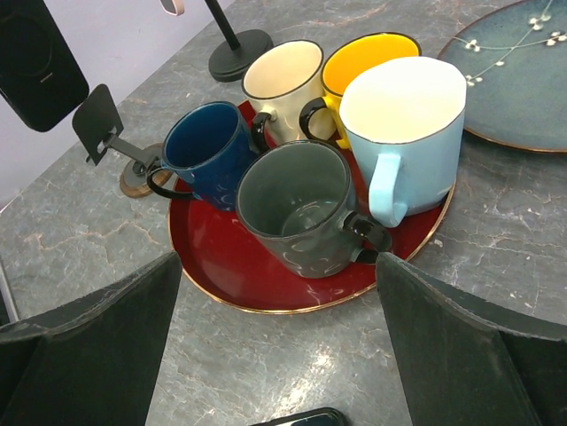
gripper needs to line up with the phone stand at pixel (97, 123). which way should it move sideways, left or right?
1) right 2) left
2

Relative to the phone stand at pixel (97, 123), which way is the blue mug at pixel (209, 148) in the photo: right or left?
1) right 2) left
1

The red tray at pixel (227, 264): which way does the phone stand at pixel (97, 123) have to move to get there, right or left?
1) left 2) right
2

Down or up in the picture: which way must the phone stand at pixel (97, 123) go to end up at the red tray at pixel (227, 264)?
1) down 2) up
1

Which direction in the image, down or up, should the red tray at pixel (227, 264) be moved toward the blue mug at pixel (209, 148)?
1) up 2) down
1

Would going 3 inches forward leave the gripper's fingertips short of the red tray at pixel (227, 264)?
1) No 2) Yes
2

